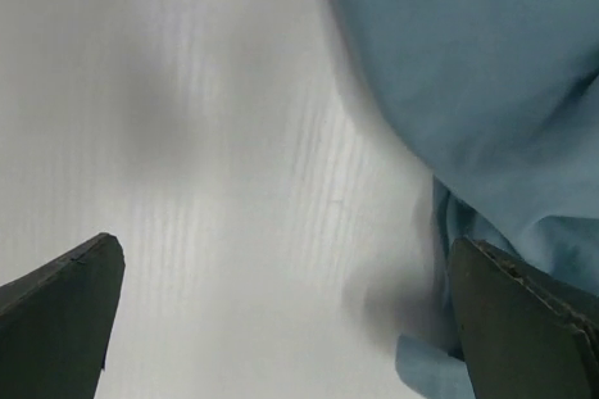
The horizontal offset in the image from the tool tip to the teal cloth at <594, 113> is 13.1 cm to the right.
Along the camera's viewing axis, the teal cloth at <594, 113> is 24.2 cm out.
